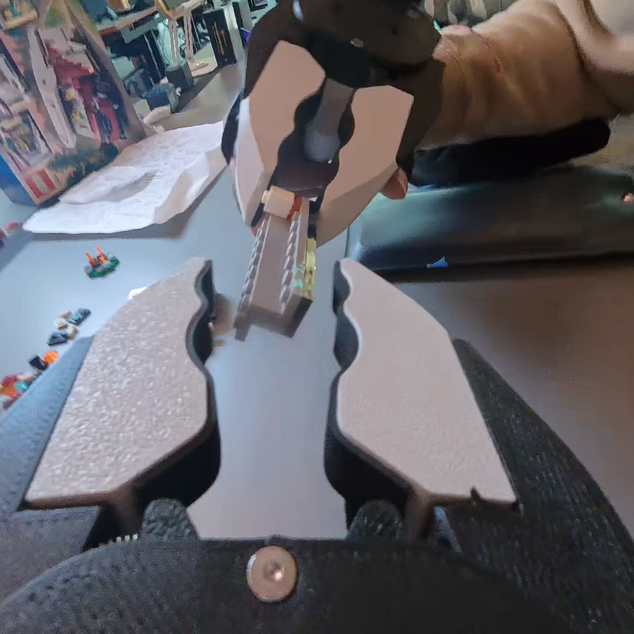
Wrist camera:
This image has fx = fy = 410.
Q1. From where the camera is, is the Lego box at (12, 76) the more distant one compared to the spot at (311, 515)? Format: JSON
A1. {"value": true}

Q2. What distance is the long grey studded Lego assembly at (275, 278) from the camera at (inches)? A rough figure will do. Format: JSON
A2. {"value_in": 5}

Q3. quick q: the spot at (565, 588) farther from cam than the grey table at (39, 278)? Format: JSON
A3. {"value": false}

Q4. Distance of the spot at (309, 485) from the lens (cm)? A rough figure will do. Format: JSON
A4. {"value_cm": 21}

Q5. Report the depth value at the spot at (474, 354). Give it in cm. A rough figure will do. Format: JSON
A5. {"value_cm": 9}

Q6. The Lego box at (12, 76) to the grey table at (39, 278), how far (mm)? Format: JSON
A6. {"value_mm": 288}

